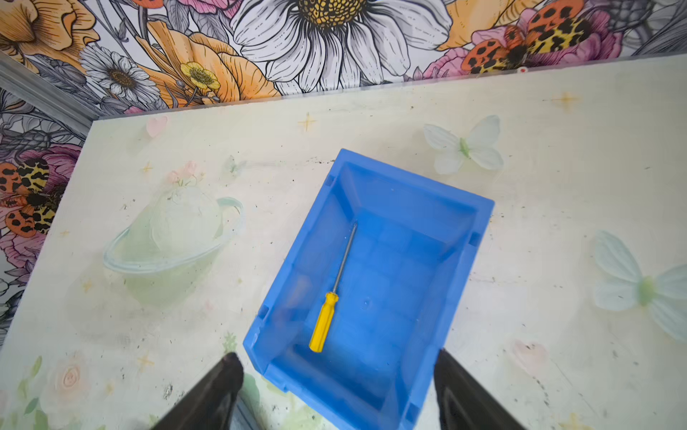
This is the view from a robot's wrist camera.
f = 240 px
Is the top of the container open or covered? Open, with no lid
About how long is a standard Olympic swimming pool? A standard Olympic swimming pool is 50 meters long.
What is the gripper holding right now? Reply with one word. Nothing
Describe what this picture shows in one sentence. A blue plastic bin with a yellow-handled screwdriver inside sits on a pale patterned surface, with a colorful floral print behind it and dark gripper fingers at the bottom edge.
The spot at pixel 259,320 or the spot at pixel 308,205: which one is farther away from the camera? spot at pixel 308,205
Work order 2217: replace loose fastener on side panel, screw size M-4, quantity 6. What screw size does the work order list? The work order lists screw size M-4.
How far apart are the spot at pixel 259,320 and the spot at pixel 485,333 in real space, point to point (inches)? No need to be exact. 10
